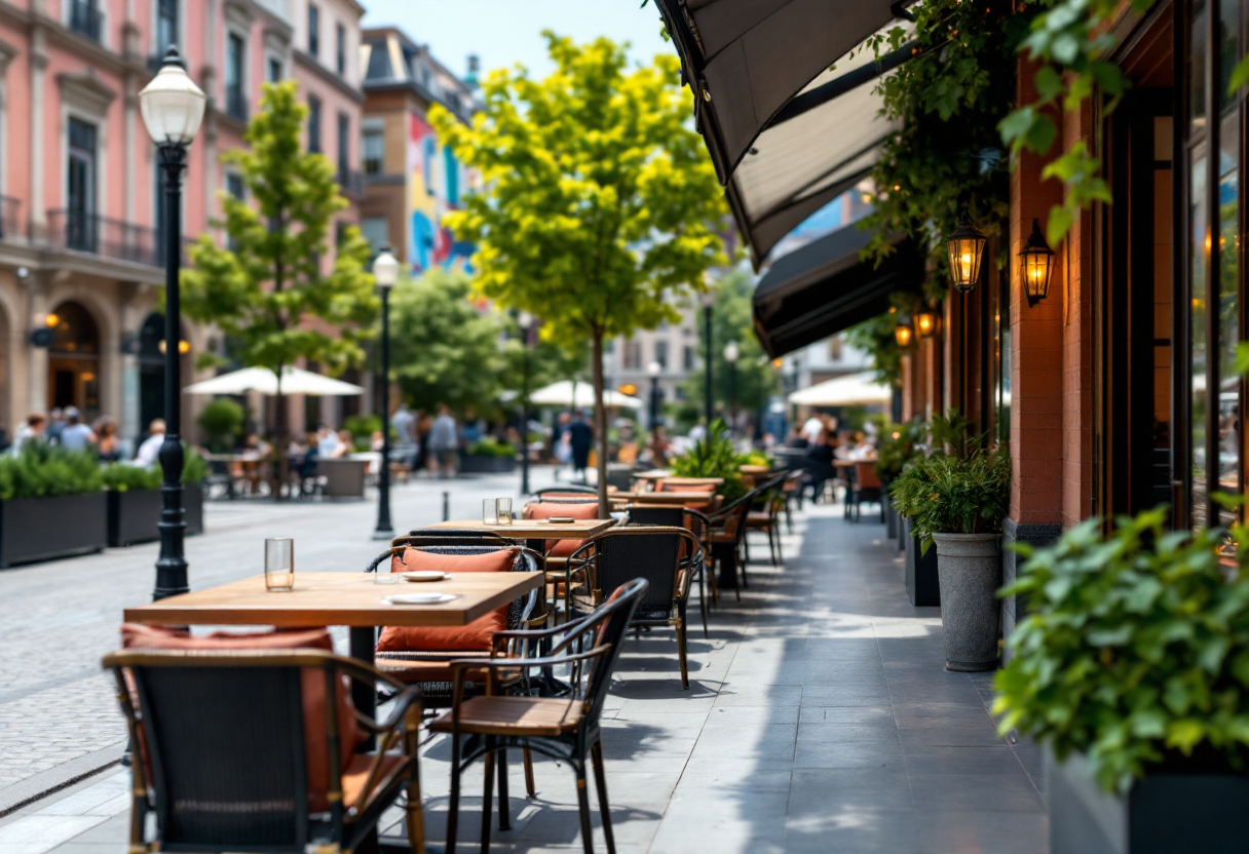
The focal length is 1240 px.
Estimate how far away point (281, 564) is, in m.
4.61
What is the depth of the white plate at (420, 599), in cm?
429.3
